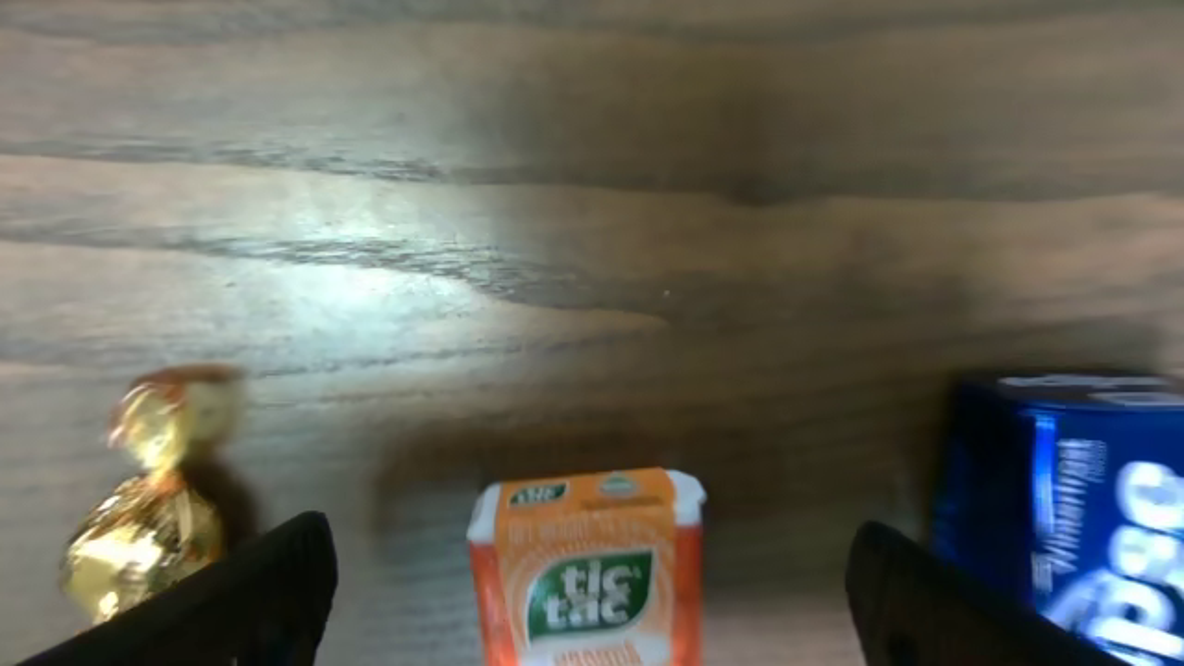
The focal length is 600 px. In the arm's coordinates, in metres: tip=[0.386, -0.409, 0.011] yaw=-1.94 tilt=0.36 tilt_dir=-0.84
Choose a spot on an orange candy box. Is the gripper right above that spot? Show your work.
Orange candy box: at (592, 567)
Where the gripper would land: (580, 556)
Gap right in the image ≈ 0.002 m
Gap up in the image ≈ -0.002 m
Image right, in the arm's axes = (cos(yaw), sin(yaw)) = (cos(-1.94), sin(-1.94)) = (-0.361, -0.933)
Image up, in the arm's axes = (-sin(yaw), cos(yaw)) = (0.933, -0.361)
Move = gap right × image right + gap up × image up = 0.002 × (-0.361, -0.933) + (-0.002) × (0.933, -0.361) = (-0.003, -0.001) m
New position = tip + move = (0.386, -0.409) + (-0.003, -0.001) = (0.383, -0.410) m
Distance to move = √((-0.003)² + (-0.001)²) = 0.003 m
Lined up (within 0.02 m)? 0.003 < 0.02, so yes
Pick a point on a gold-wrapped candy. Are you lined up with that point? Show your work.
Gold-wrapped candy: at (160, 491)
Where the gripper would land: (580, 556)
Gap right in the image ≈ -0.073 m
Gap up in the image ≈ 0.007 m
Image right, in the arm's axes = (cos(yaw), sin(yaw)) = (cos(-1.94), sin(-1.94)) = (-0.361, -0.933)
Image up, in the arm's axes = (-sin(yaw), cos(yaw)) = (0.933, -0.361)
Move = gap right × image right + gap up × image up = -0.073 × (-0.361, -0.933) + 0.007 × (0.933, -0.361) = (0.033, 0.066) m
New position = tip + move = (0.386, -0.409) + (0.033, 0.066) = (0.419, -0.343) m
Distance to move = √(0.033² + 0.066²) = 0.074 m
Lined up (within 0.02 m)? 0.074 ≥ 0.02, so no
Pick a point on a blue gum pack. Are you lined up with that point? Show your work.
Blue gum pack: at (1072, 509)
Where the gripper would land: (580, 556)
Gap right in the image ≈ 0.078 m
Gap up in the image ≈ 0.008 m
Image right, in the arm's axes = (cos(yaw), sin(yaw)) = (cos(-1.94), sin(-1.94)) = (-0.361, -0.933)
Image up, in the arm's axes = (-sin(yaw), cos(yaw)) = (0.933, -0.361)
Move = gap right × image right + gap up × image up = 0.078 × (-0.361, -0.933) + 0.008 × (0.933, -0.361) = (-0.021, -0.076) m
New position = tip + move = (0.386, -0.409) + (-0.021, -0.076) = (0.365, -0.485) m
Distance to move = √((-0.021)² + (-0.076)²) = 0.079 m
Lined up (within 0.02 m)? 0.079 ≥ 0.02, so no
